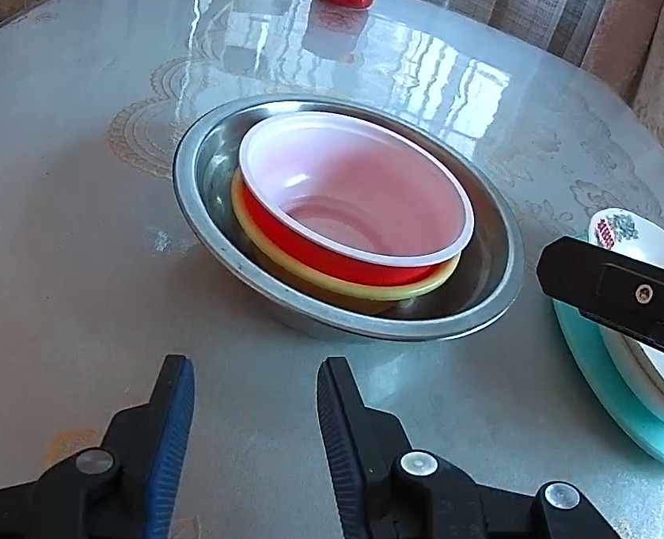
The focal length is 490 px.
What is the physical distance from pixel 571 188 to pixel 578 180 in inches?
1.07

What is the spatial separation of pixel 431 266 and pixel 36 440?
0.17 meters

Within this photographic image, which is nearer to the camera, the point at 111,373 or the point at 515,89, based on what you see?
the point at 111,373

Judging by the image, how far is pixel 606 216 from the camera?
30.8cm

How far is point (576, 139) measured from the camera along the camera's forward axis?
0.55 meters

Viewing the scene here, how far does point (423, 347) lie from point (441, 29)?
2.152 feet

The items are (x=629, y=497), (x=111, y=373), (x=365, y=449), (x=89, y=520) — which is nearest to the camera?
(x=89, y=520)

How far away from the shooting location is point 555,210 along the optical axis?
15.66 inches

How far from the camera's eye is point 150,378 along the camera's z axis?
0.19 metres

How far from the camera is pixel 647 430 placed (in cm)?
23.3

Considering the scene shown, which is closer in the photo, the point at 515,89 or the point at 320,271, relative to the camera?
the point at 320,271

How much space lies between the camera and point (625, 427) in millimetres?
231

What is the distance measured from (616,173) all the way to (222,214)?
52.5 centimetres

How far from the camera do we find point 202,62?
400mm

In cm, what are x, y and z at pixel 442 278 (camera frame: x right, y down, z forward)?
(5.0, 0.5, 21.5)

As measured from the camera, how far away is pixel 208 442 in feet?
0.59

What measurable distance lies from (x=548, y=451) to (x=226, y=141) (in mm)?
234

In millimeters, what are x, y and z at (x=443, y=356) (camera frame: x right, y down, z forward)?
(59, 45, 247)

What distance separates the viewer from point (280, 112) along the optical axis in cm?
27.2

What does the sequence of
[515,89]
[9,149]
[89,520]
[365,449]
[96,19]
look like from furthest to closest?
[515,89] → [96,19] → [9,149] → [365,449] → [89,520]

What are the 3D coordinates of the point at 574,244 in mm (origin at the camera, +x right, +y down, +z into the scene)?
(75, -6, 136)

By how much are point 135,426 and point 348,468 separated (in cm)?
4.2

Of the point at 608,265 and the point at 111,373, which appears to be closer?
the point at 608,265
